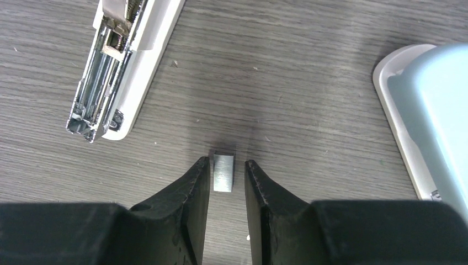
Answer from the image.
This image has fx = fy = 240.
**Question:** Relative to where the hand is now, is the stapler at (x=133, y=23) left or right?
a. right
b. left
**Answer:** b

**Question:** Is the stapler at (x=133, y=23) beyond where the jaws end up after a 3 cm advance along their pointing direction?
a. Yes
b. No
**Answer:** b

